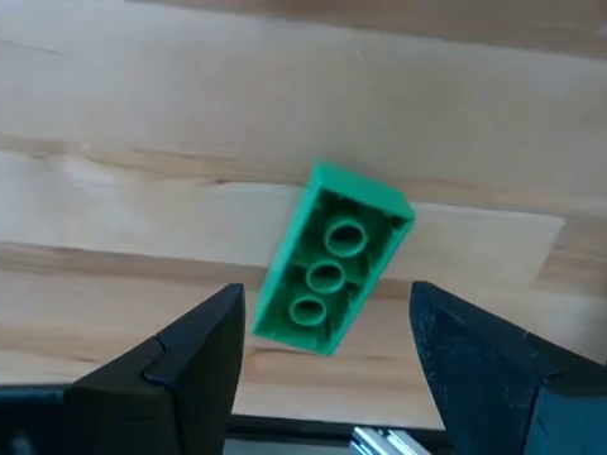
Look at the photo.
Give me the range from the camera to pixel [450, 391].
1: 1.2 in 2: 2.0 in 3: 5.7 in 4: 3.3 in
4
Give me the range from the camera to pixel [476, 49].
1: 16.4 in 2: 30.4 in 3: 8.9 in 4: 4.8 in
4
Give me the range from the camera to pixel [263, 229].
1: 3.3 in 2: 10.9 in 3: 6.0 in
3
